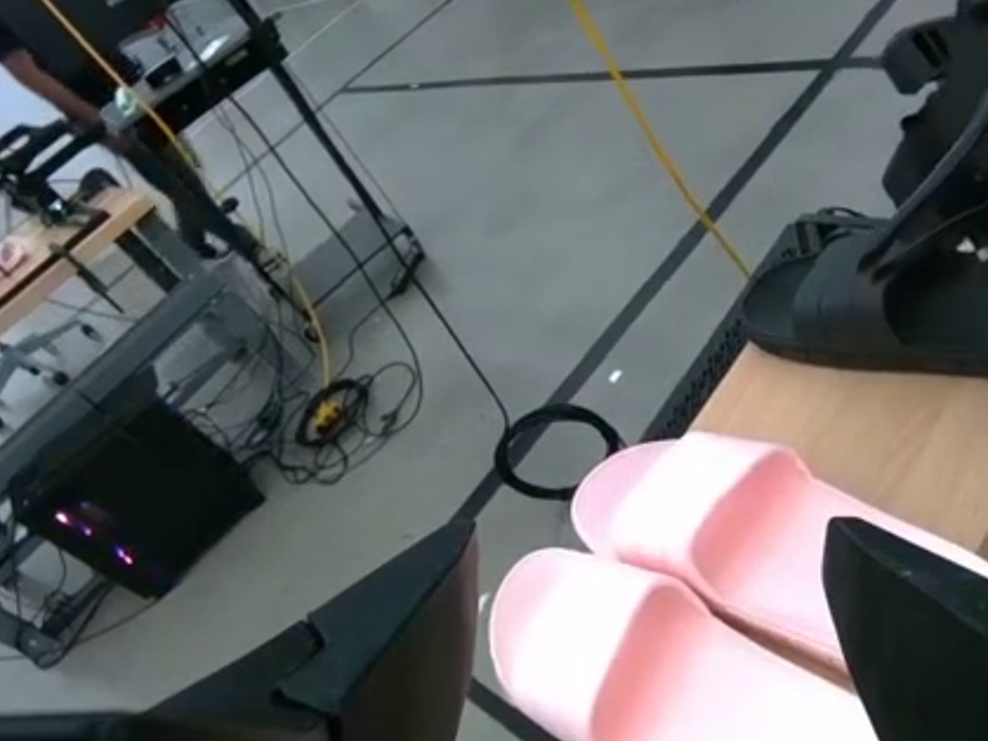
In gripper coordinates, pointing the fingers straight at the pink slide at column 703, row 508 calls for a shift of 0.056 m to the right and 0.130 m down.
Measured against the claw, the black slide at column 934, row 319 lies right.
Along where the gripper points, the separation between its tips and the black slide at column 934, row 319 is 0.367 m.
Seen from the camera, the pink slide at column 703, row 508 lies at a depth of 0.404 m.
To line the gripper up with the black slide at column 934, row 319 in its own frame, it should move 0.210 m to the right and 0.052 m down.
